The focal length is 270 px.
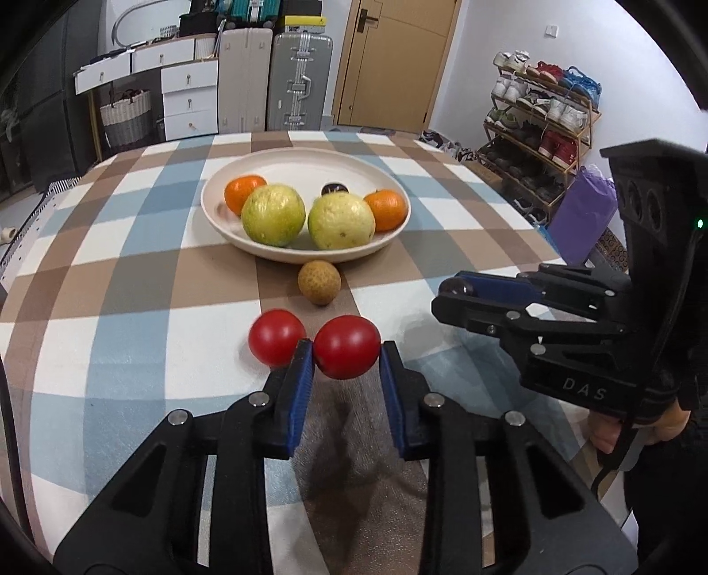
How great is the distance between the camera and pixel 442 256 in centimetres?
24.6

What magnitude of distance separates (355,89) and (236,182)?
2.099 metres

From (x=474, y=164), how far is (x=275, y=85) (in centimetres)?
124.8

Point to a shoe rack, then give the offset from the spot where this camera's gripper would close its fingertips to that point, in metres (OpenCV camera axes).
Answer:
[540, 128], offset (1.098, -0.881, 0.947)

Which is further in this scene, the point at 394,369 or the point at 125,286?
the point at 125,286

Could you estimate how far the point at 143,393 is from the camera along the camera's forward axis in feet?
0.379

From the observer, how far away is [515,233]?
1.027 feet

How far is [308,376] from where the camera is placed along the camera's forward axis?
4.04 inches

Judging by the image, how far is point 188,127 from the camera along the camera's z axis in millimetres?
1209

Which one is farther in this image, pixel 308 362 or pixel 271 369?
pixel 271 369

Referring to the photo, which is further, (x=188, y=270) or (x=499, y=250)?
(x=499, y=250)

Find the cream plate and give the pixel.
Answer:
(213, 208)

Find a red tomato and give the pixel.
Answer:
(346, 347)

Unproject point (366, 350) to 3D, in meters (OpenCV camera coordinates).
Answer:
(0.008, 0.030, 0.112)

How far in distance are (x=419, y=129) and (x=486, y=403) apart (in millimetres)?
2581

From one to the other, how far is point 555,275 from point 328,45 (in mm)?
1612

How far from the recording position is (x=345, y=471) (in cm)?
11.3

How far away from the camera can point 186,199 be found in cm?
24.7

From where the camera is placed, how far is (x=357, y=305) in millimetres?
190

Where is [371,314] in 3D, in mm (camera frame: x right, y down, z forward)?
(17, 25, 187)

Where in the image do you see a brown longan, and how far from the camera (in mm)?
(320, 282), 169 mm
